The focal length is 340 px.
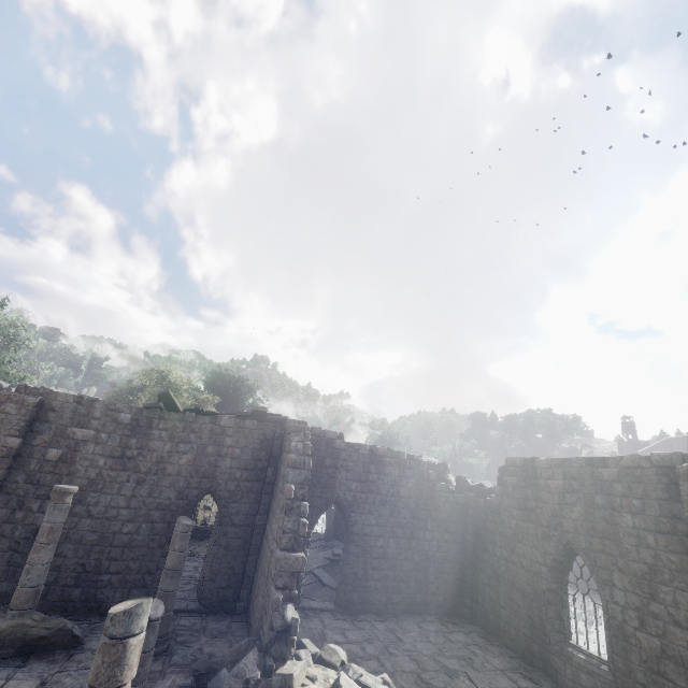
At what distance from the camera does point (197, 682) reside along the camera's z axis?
862 centimetres

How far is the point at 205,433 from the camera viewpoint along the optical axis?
14281 millimetres

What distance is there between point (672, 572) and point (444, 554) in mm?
8640

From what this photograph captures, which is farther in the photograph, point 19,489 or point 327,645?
point 19,489

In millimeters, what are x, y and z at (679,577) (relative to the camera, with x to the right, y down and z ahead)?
(8530, 5937, 8734)

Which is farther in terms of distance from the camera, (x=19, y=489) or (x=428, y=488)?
(x=428, y=488)

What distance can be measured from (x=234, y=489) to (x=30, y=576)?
6.19 metres

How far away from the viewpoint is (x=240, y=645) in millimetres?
9234

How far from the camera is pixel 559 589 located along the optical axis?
1179 centimetres

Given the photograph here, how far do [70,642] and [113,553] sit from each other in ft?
9.84

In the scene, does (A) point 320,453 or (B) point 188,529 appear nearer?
(B) point 188,529

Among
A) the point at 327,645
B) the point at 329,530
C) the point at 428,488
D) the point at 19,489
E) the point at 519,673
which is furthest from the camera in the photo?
the point at 329,530

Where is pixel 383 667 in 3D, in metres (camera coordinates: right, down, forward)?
(1.19, 9.81, 10.45)

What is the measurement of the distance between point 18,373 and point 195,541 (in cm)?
2026

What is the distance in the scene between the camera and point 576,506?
11586mm

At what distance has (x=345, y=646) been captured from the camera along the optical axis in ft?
37.0

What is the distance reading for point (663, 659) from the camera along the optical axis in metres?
8.69

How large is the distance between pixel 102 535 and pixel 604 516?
1687 cm

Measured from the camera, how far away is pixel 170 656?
9.52 m

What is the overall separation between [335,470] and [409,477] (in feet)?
11.8

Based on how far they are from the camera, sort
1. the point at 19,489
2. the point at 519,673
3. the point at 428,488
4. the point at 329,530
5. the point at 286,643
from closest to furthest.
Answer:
the point at 286,643
the point at 519,673
the point at 19,489
the point at 428,488
the point at 329,530

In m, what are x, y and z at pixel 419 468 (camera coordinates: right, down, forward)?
(3.65, 5.97, 16.55)

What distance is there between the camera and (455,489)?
57.9ft
